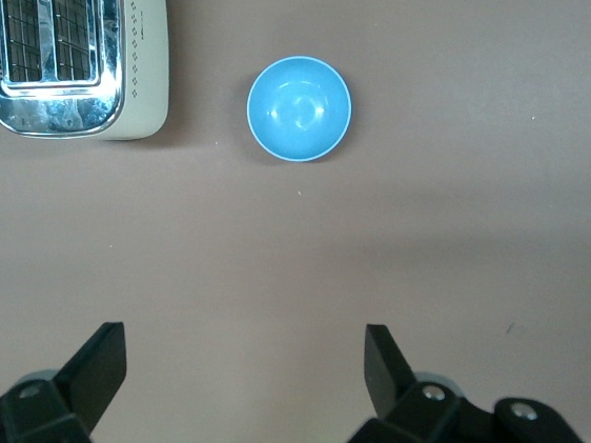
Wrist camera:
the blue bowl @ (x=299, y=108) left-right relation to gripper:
Right
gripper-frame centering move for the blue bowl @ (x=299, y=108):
4.9 cm right, then 14.5 cm up
